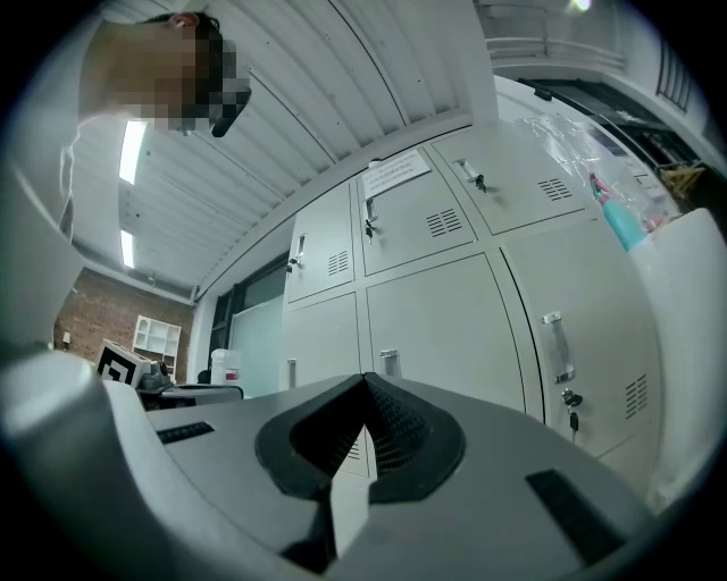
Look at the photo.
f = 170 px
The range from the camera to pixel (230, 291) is 9.5 ft.
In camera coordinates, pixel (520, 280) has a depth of 0.8 ft.
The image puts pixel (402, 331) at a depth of 1.1 ft.
